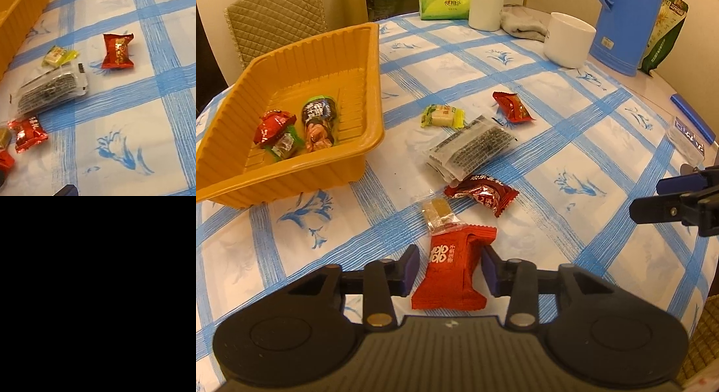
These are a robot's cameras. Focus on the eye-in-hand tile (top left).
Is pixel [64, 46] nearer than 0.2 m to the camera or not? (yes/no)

no

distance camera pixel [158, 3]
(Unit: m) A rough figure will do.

0.33

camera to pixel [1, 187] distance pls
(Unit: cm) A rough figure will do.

25

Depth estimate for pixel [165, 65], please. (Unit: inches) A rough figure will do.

10

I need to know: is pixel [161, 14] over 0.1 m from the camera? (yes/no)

yes

